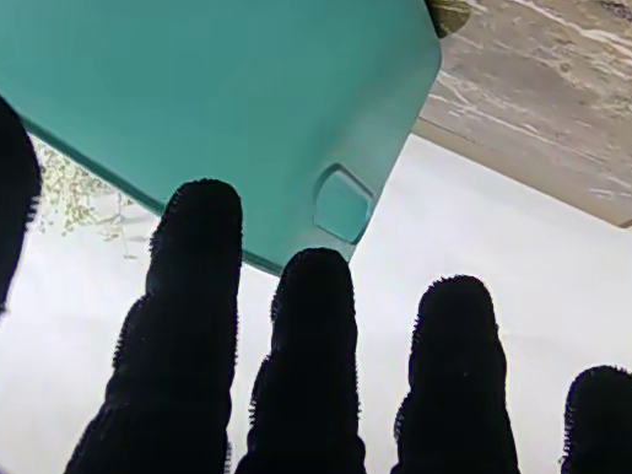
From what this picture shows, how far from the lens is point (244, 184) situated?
262 millimetres

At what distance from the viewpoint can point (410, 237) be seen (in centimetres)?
63.7

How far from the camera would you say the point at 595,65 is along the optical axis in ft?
1.011

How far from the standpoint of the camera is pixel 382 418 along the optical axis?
0.614m

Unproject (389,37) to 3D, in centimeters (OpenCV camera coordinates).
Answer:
(3.2, -8.7, 29.2)

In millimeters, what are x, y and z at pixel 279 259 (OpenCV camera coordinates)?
(-15, 9, 276)

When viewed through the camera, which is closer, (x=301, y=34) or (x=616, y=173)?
(x=301, y=34)

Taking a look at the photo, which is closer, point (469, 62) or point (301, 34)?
point (301, 34)

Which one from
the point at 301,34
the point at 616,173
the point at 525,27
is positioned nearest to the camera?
the point at 301,34

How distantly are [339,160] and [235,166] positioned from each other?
5.5 cm

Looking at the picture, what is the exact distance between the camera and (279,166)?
269 millimetres

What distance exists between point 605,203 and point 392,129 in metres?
0.275

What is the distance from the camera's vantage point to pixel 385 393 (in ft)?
2.021

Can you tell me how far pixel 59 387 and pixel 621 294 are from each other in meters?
0.559

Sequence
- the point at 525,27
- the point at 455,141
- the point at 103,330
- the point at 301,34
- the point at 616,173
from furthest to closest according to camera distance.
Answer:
1. the point at 103,330
2. the point at 455,141
3. the point at 616,173
4. the point at 525,27
5. the point at 301,34

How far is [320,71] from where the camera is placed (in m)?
0.270

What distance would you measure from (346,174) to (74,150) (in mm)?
121

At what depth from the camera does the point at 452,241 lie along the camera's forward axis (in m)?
0.625

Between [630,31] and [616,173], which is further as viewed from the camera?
[616,173]

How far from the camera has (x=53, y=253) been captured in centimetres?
74.5

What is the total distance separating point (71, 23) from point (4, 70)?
38 millimetres

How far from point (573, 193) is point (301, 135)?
0.344 m

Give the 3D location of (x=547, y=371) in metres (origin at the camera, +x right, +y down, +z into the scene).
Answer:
(0.191, 0.111, 0.586)
